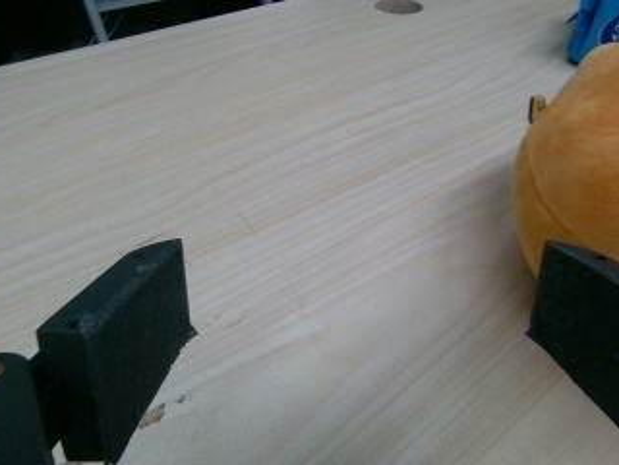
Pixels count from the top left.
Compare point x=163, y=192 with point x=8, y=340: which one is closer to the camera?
It looks like point x=8, y=340 is nearer.
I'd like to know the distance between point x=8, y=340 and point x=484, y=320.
It comes to 0.191m.
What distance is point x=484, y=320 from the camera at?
Around 0.169m.
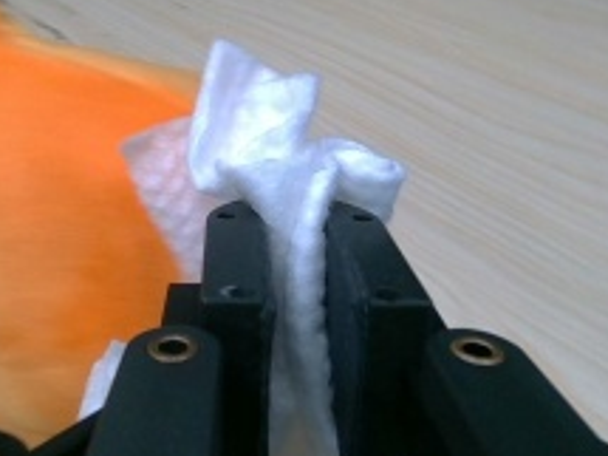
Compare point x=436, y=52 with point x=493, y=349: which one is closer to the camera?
It looks like point x=493, y=349 is nearer.
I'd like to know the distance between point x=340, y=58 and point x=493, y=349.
It comes to 0.318m.
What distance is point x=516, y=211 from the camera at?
Around 0.278m.
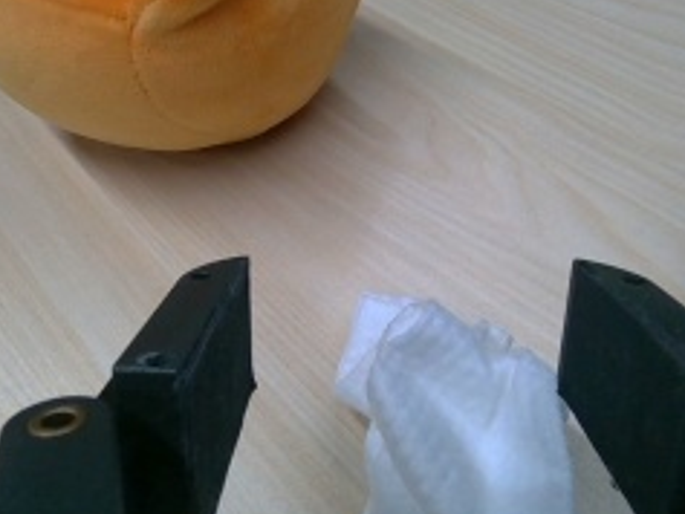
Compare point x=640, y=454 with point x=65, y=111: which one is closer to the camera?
It looks like point x=640, y=454 is nearer.
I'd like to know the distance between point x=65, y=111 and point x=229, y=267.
It comes to 0.127m.
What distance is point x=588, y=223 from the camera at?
Around 0.201m.
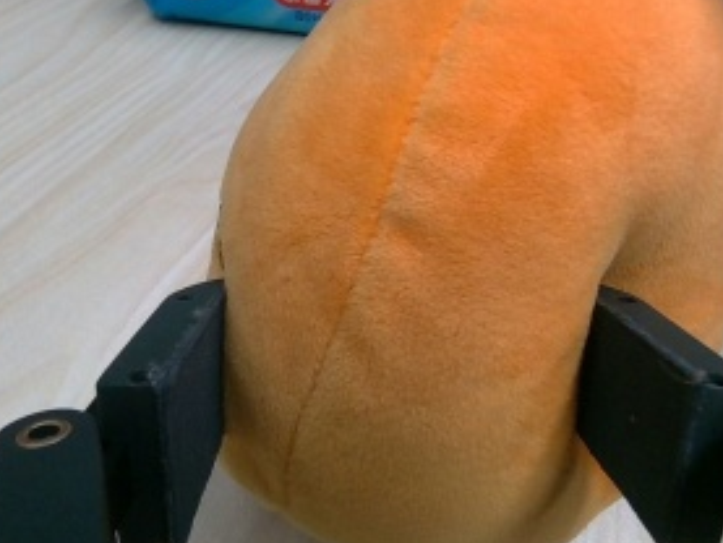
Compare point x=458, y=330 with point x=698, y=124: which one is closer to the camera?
It looks like point x=458, y=330 is nearer.
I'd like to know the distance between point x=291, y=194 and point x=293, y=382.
It comes to 0.027m.
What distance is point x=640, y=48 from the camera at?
Around 0.092m.
